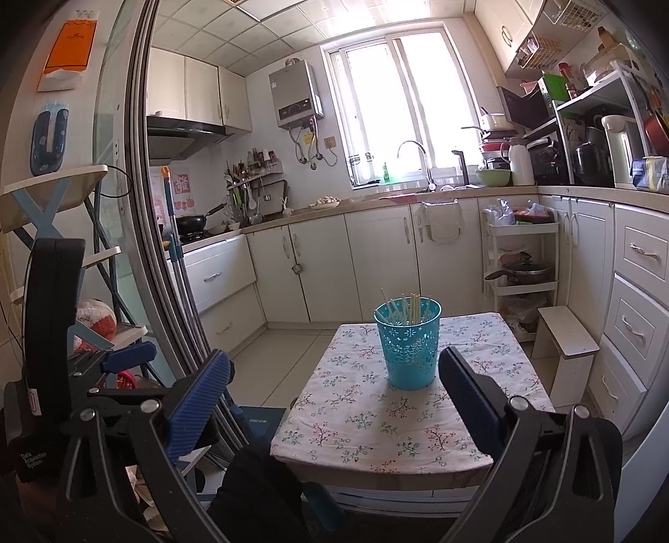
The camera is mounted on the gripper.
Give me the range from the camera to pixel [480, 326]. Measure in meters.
0.611 m.
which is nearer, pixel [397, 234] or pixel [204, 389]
Pixel [204, 389].
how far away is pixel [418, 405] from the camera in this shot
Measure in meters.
0.420 m.
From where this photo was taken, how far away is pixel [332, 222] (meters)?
1.436 m.
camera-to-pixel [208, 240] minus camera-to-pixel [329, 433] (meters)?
0.949 m.
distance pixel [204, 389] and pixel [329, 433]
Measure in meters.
0.388 m.
